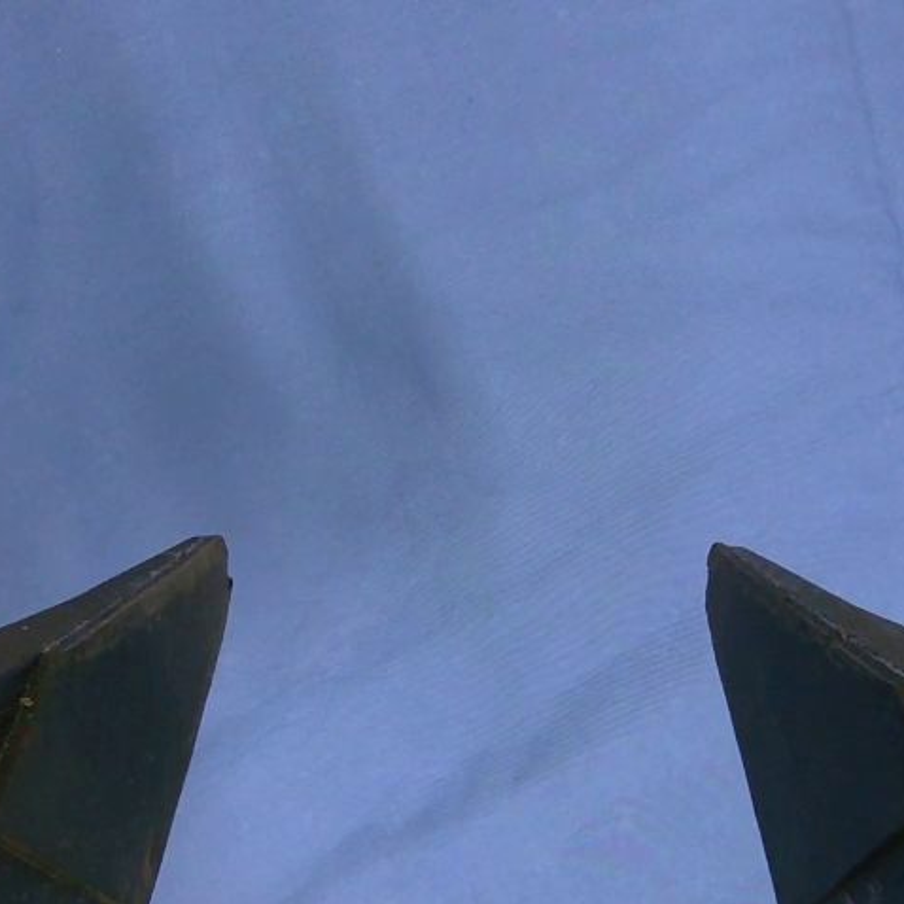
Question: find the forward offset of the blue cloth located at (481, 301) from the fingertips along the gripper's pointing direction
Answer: Around 10.0 cm forward.

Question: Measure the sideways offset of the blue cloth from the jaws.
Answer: From here, 0.3 cm to the right.

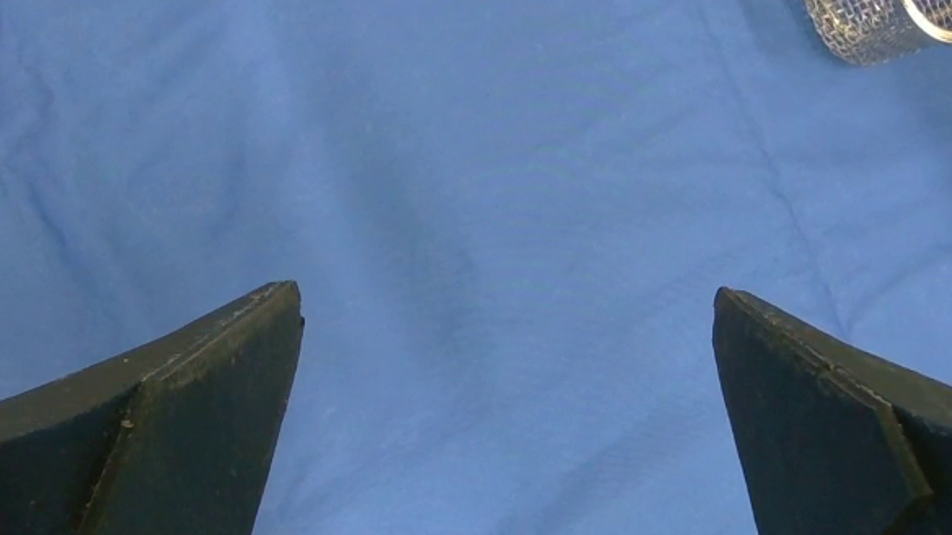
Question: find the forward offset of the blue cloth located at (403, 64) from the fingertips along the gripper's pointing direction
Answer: Around 17.9 cm forward.

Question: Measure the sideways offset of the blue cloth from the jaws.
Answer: From here, 4.9 cm to the left.

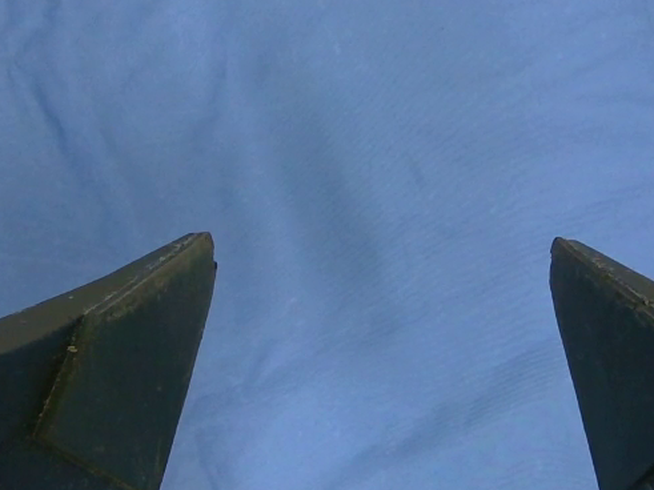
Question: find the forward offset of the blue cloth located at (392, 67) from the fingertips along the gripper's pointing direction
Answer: Around 15.0 cm forward.

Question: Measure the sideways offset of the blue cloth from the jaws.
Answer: From here, 0.4 cm to the right.

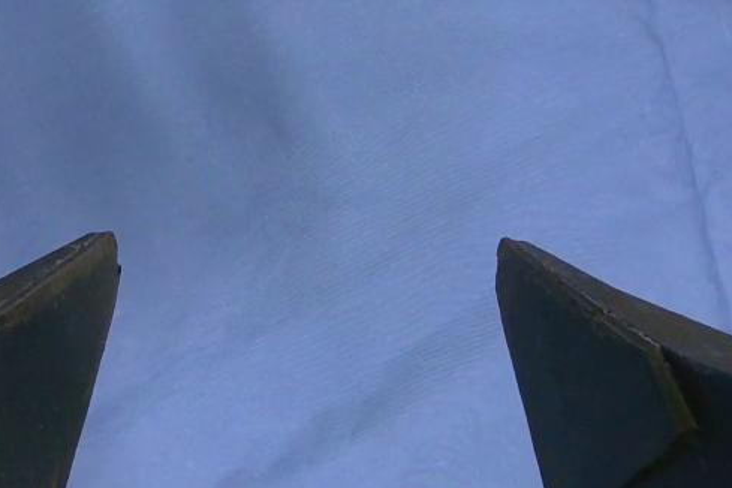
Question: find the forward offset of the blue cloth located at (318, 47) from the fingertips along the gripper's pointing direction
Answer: Around 10.0 cm forward.

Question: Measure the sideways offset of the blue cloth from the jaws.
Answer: From here, 0.3 cm to the right.

